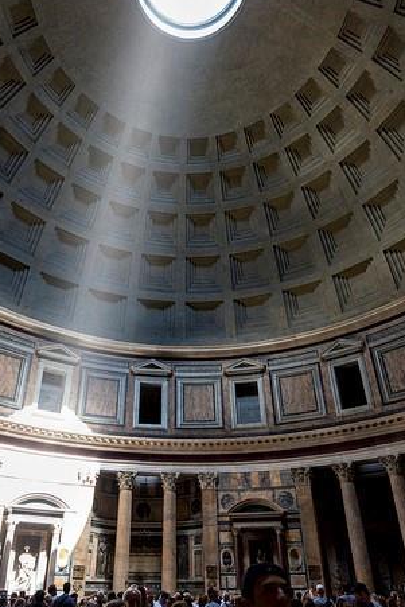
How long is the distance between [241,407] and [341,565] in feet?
29.1

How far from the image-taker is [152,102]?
25831 mm

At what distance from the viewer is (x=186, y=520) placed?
76.3 ft

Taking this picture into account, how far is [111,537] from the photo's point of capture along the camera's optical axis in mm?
22307

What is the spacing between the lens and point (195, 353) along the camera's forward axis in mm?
25760

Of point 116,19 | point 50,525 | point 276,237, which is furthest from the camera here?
point 276,237

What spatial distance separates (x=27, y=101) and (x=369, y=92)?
56.0 ft

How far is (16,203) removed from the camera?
24170 mm

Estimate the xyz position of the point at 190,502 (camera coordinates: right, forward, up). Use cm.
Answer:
(-64, 2362, -1046)

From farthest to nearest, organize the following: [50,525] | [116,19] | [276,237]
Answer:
[276,237]
[116,19]
[50,525]

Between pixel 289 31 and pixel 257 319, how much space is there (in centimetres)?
1476

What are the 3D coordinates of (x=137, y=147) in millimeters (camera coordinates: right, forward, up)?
(-3764, 26960, 8987)

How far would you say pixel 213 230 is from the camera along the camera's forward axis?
28225 millimetres

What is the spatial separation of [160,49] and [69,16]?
473 cm

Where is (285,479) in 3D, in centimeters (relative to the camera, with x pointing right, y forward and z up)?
(396, 2174, -842)

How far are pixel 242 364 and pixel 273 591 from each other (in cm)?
2307

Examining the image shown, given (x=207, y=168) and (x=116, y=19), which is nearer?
(x=116, y=19)

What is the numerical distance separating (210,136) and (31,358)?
624 inches

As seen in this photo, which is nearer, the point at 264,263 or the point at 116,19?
the point at 116,19

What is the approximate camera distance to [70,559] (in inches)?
742

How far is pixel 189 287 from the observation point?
2780 cm

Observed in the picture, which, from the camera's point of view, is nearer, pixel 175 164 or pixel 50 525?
pixel 50 525

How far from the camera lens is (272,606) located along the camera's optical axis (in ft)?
7.47
